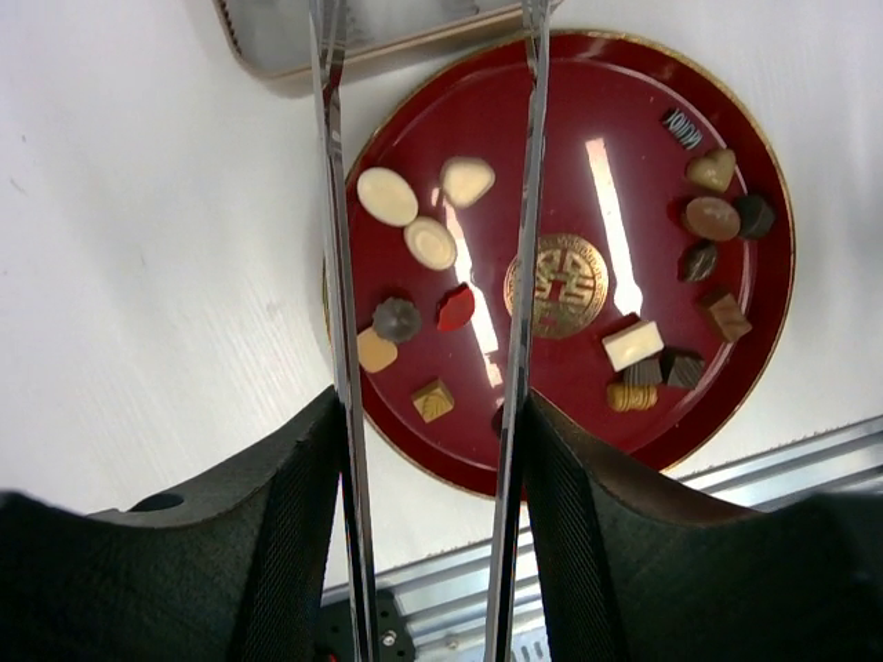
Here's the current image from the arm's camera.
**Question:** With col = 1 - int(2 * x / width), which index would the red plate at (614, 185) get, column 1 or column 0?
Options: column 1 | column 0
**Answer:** column 0

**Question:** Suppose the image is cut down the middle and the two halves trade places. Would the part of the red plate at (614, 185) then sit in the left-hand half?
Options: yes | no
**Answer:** yes

